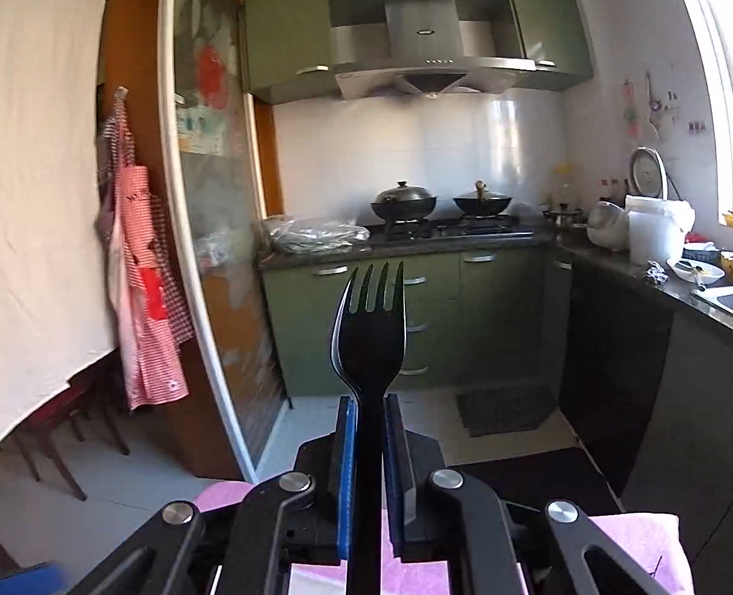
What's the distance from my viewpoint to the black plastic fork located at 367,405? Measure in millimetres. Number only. 116
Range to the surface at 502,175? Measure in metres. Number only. 1.971
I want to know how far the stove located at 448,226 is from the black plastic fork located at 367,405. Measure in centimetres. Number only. 178.2
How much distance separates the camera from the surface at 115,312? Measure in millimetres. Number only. 1047
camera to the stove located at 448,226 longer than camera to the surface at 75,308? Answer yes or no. Yes.
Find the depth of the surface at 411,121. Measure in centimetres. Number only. 190.7
